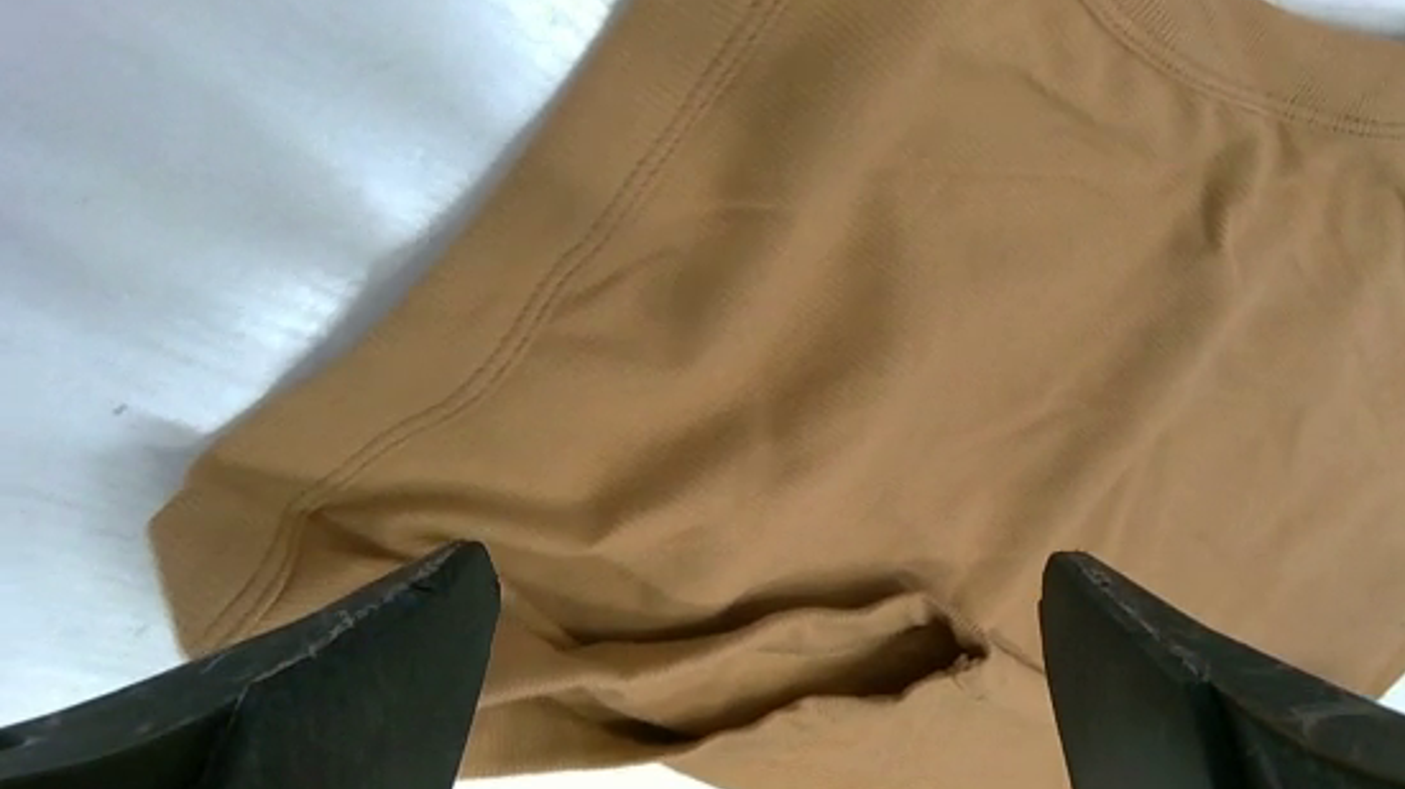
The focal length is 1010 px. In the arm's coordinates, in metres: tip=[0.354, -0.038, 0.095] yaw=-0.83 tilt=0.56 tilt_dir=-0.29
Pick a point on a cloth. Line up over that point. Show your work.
Cloth: pixel (946, 243)
Going straight down, the gripper lands at: (595, 351)
Error right in the image ≈ 0.083 m
Error up in the image ≈ 0.008 m
Image right, in the arm's axes = (cos(yaw), sin(yaw)) = (cos(-0.83), sin(-0.83)) = (0.675, -0.738)
Image up, in the arm's axes = (-sin(yaw), cos(yaw)) = (0.738, 0.675)
Move = error right × image right + error up × image up = 0.083 × (0.675, -0.738) + 0.008 × (0.738, 0.675) = (0.062, -0.056) m
Goal = tip + move = (0.354, -0.038) + (0.062, -0.056) = (0.416, -0.094) m
Length of the move = √(0.062² + (-0.056)²) = 0.084 m
Lined up to begin with (within 0.02 m)? 0.084 ≥ 0.02, so no
